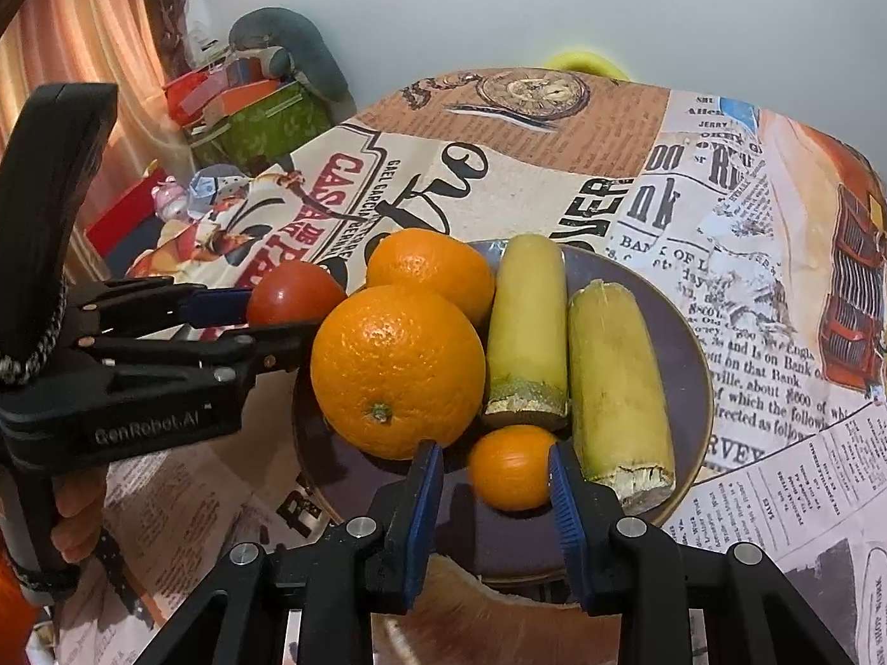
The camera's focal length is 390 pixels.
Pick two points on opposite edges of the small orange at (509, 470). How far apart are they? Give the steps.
Physical span ~ 3.1 cm
Edges: (504, 512), (515, 425)
Apparent span = sqrt((515 - 504)**2 + (512 - 425)**2) = 88 px
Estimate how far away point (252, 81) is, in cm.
94.7
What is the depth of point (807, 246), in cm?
20.5
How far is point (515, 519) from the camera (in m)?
0.139
